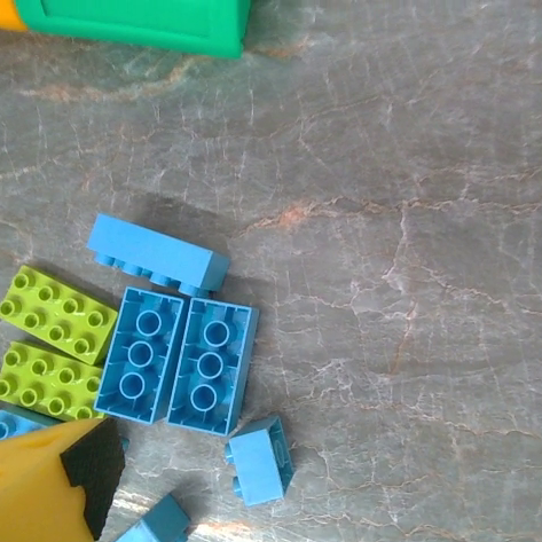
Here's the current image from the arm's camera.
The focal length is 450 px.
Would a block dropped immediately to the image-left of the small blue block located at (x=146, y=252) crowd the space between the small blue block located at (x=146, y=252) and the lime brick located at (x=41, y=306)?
yes

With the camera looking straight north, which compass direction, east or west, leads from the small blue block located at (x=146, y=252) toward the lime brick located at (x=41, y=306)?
west

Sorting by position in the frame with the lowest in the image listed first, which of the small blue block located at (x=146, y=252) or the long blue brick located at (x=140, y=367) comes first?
the long blue brick

